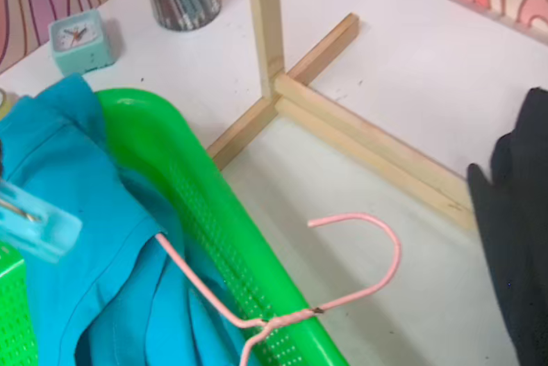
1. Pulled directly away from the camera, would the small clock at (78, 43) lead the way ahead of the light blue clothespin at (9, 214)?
Yes
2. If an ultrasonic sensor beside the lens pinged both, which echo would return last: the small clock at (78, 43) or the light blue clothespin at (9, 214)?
The small clock
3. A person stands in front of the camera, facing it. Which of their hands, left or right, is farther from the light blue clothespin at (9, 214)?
Left
